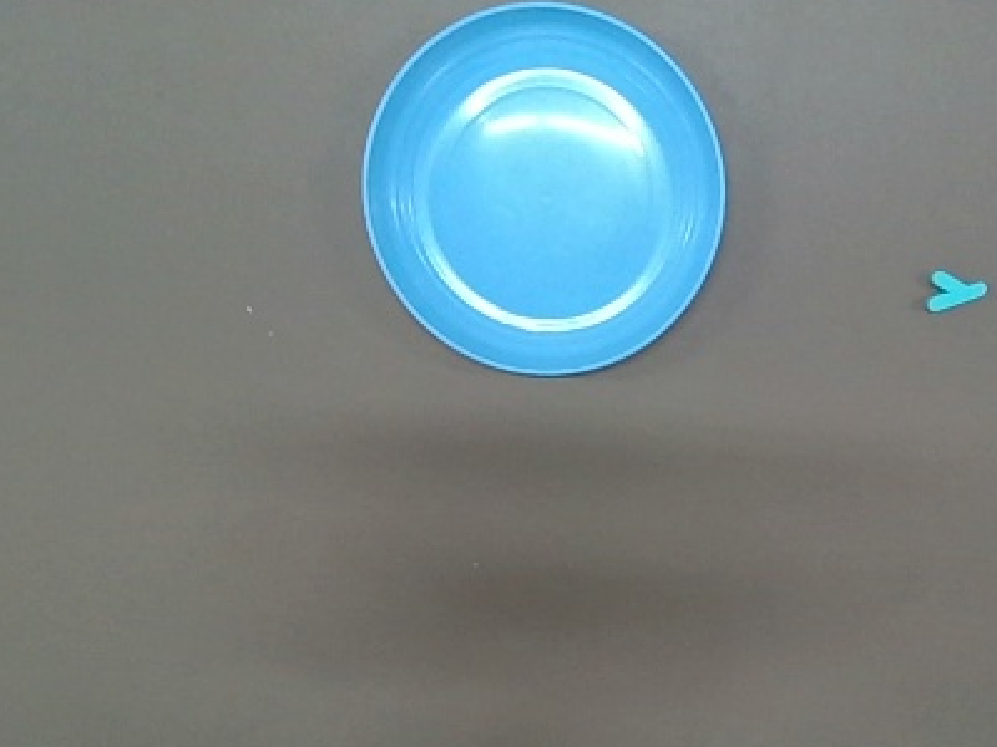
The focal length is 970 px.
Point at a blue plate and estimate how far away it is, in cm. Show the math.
Location: (544, 170)
Opposite edges: (413, 57), (673, 318)
Span in the image = sqrt((673 - 413)^2 + (318 - 57)^2) = 368 px
True span: about 19.8 cm
Depth = focal length * true span / span in the image = 970 * 19.8 / 368 = 52.2 cm
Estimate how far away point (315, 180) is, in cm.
54.8
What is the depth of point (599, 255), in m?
0.552
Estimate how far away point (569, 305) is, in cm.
55.8
